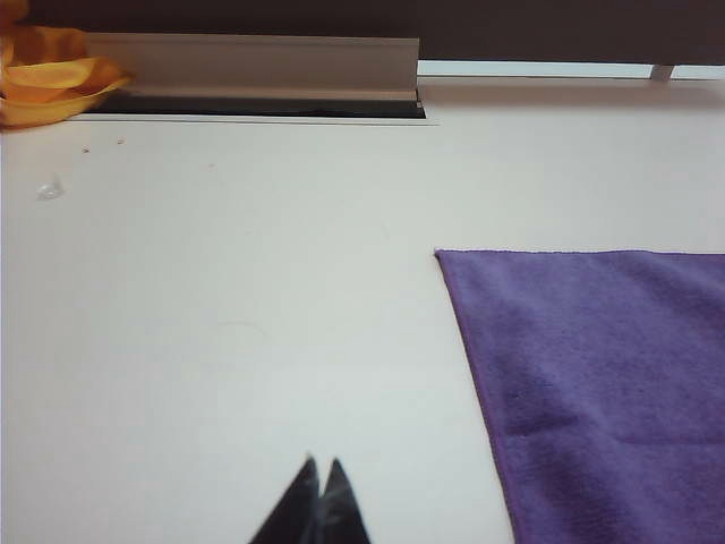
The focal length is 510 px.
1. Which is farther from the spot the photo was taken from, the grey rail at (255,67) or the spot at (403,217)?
the grey rail at (255,67)
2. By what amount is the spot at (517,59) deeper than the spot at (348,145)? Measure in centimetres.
14.0 cm
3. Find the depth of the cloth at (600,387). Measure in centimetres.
24.8 cm
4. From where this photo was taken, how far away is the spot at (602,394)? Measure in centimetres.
24.3 cm
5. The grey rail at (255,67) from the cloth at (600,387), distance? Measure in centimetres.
49.8 cm
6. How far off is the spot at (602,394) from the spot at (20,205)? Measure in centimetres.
40.1 cm
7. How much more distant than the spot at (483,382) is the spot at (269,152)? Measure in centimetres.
20.5 cm
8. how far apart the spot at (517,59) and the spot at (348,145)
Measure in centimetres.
27.7 cm
